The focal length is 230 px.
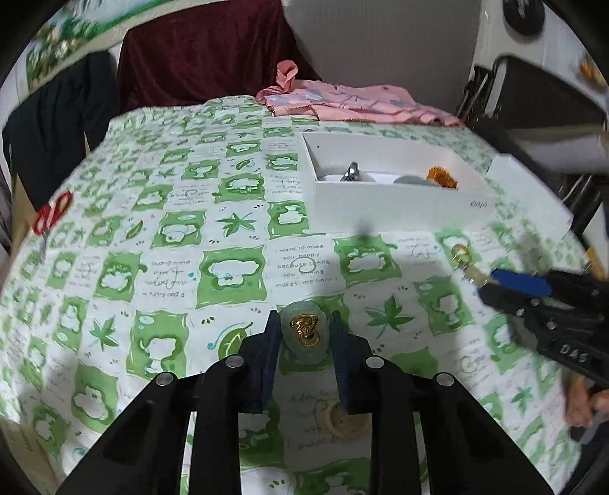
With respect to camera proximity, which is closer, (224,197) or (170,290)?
(170,290)

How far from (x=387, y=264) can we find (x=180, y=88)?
0.602 m

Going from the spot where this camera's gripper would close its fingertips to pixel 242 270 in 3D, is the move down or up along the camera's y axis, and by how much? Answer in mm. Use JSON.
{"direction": "up", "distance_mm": 27}

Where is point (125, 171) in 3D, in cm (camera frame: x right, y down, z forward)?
(-24.9, -12.2, 23.6)

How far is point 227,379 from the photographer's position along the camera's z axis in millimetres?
65

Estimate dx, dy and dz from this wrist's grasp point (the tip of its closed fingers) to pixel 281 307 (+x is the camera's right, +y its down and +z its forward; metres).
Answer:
(-0.014, -0.007, 0.005)

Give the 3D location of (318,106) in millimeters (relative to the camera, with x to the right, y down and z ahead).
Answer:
(21, -263, 340)

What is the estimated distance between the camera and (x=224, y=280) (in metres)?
0.143

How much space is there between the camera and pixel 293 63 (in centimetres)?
41.5

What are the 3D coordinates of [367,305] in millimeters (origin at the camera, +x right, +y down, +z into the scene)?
(38, 28, 139)

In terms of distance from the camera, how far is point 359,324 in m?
0.131

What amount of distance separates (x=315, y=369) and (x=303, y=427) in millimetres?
32

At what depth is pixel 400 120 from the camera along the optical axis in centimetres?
38.2

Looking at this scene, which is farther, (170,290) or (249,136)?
(249,136)

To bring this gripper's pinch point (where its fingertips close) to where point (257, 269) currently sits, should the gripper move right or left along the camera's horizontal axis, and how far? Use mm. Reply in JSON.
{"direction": "left", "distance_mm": 31}

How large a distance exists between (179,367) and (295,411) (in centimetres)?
6.6

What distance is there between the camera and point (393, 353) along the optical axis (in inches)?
4.69

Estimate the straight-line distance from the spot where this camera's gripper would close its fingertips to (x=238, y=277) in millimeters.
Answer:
51

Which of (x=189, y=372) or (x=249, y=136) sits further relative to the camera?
(x=249, y=136)

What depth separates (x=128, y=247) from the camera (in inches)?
6.00

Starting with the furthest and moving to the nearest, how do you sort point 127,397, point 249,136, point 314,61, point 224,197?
point 314,61
point 249,136
point 224,197
point 127,397

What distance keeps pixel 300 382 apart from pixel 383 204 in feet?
0.424

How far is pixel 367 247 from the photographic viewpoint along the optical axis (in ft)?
0.557

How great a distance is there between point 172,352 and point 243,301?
53mm

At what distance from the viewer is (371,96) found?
56.2 cm

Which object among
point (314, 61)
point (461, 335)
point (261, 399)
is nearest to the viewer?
point (261, 399)

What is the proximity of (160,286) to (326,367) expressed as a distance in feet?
0.385
